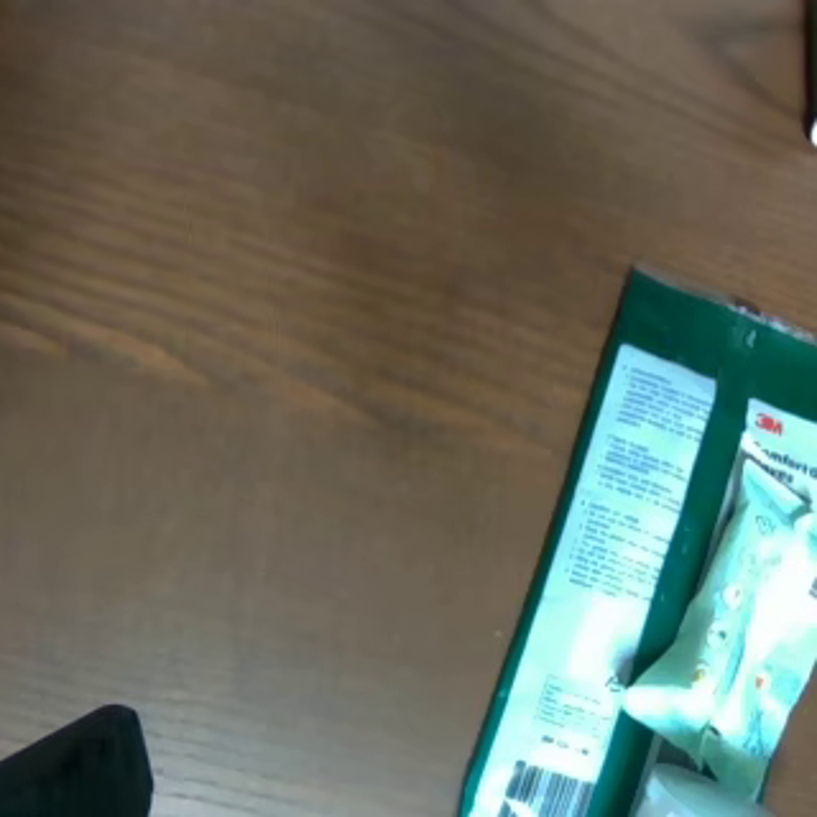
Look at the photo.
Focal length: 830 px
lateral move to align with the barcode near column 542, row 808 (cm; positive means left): -1.2
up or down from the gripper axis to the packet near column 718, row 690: down
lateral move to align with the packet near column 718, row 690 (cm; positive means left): -8.6
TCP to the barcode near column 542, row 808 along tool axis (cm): 18.5
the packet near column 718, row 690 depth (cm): 35.1
